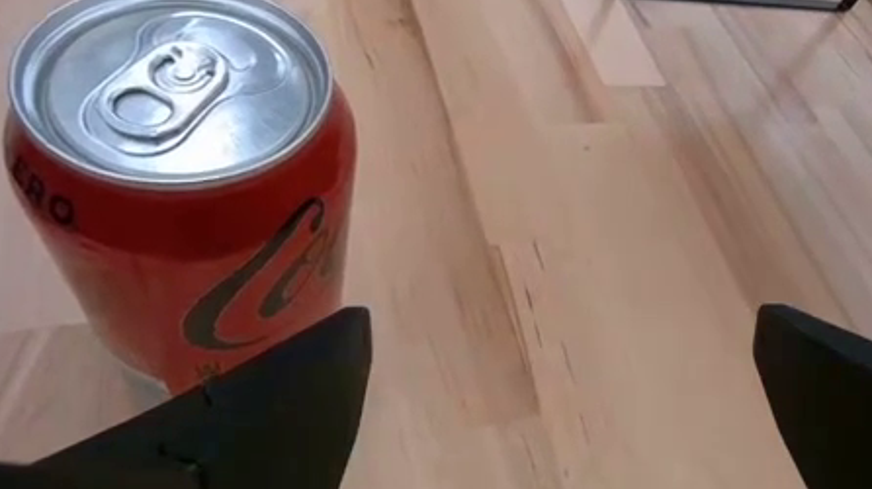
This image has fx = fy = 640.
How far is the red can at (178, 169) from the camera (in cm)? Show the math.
Actual size ≈ 6.1 cm
Edge pixels: (45, 242), (336, 84)
Size in pixels = √((336 − 45)² + (242 − 84)²) = 331 px
Distance = focal length × actual size / size in pixels = 640 × 6.1 / 331 = 11.8 cm
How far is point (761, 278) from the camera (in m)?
0.296
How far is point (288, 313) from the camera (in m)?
0.149
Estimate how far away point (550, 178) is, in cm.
29.7
